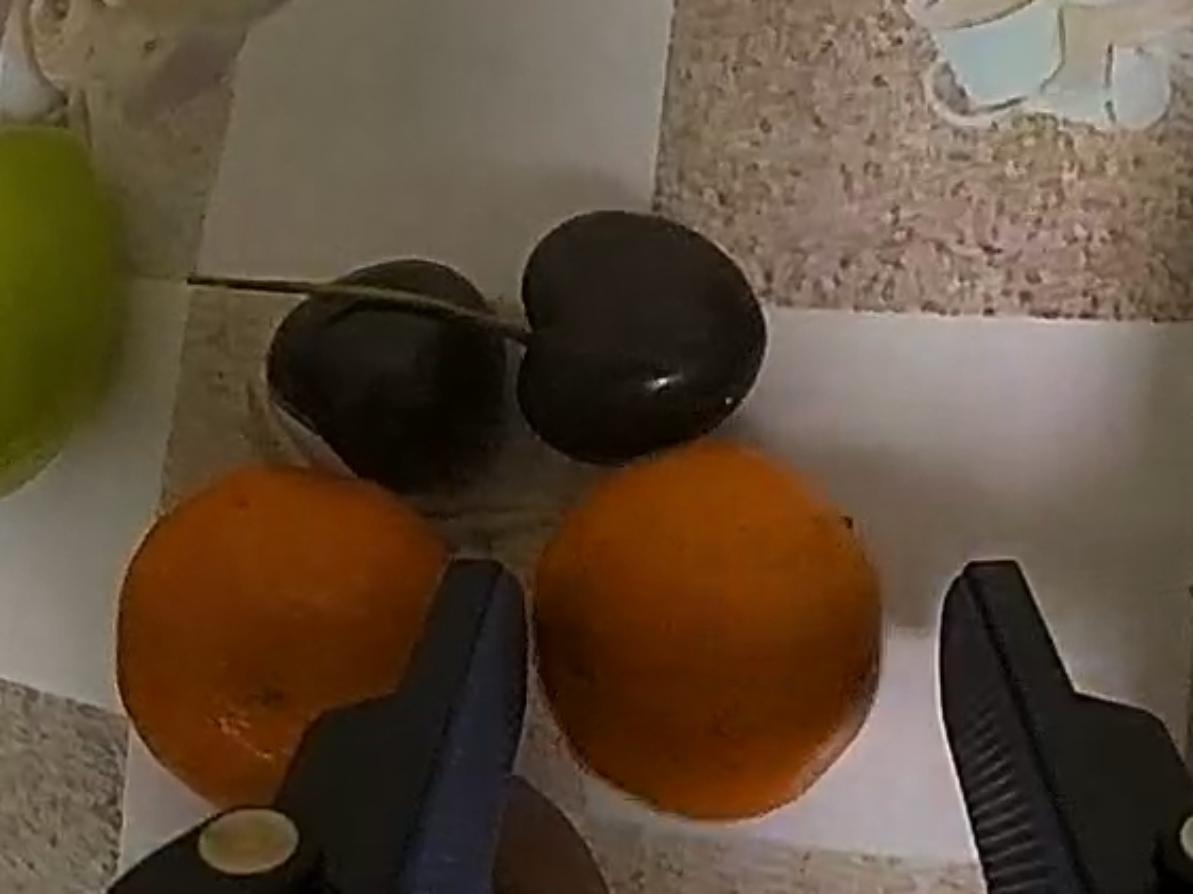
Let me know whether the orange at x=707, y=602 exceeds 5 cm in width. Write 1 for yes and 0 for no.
0

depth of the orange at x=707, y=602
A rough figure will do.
0.11 m.

